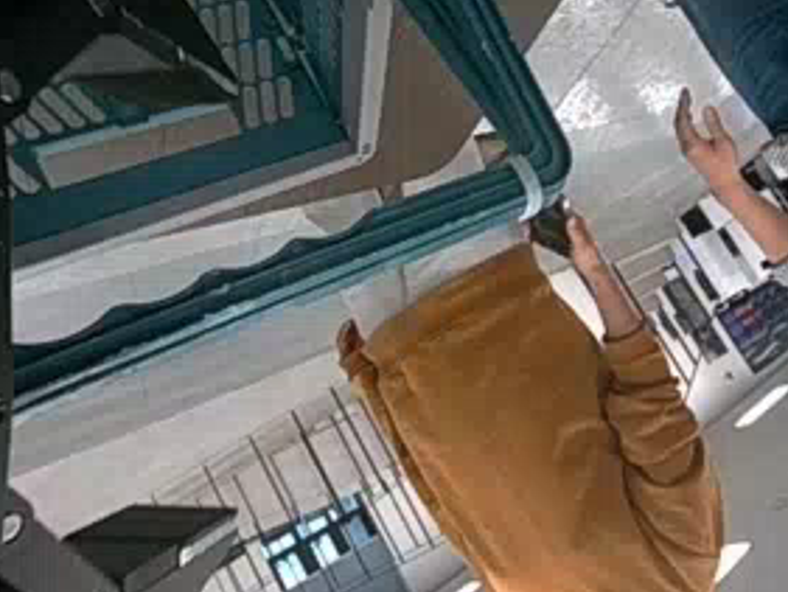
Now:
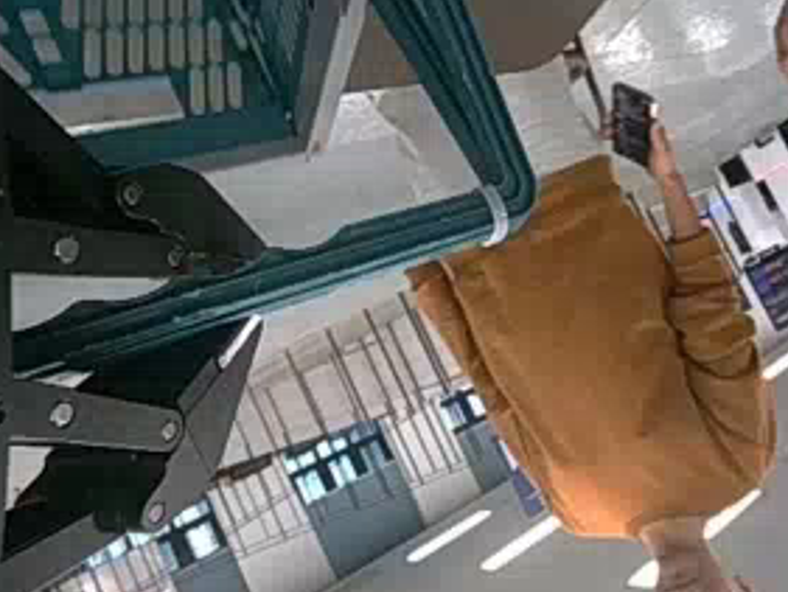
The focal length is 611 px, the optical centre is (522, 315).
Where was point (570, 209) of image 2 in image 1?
[490, 305]
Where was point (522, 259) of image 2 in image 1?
[442, 360]
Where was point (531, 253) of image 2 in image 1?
[450, 355]
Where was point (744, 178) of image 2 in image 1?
[705, 227]
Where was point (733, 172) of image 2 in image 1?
[694, 222]
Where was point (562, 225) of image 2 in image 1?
[483, 323]
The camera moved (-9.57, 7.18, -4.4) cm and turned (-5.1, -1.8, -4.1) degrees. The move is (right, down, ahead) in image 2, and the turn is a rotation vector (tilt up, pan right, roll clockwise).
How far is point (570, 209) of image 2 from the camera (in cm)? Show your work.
Same point in image 1: (490, 305)
Lens distortion: small
Corrected for the turn = (490, 305) rotated by (5.1, 1.8, 4.1) degrees = (512, 249)
Disparity in x = 512 - 570 = -58 px
Pixels from centre = 512 - 522 = -10 px
Depth = (focal length * move right - pixels from centre * move ahead) / disparity = (611 * (-9.57) - (-10) * (-4.4)) / (-58) = (-5847.27 - 44) / (-58) = -5891.27 / (-58) = 101.6 cm
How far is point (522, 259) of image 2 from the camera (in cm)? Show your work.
Same point in image 1: (442, 360)
Lens distortion: small
Corrected for the turn = (442, 360) rotated by (5.1, 1.8, 4.1) degrees = (461, 300)
Disparity in x = 461 - 522 = -61 px
Pixels from centre = 461 - 522 = -61 px
Depth = (focal length * move right - pixels from centre * move ahead) / disparity = (611 * (-9.57) - (-61) * (-4.4)) / (-61) = (-5847.27 - 268.4) / (-61) = -6115.67 / (-61) = 100.3 cm
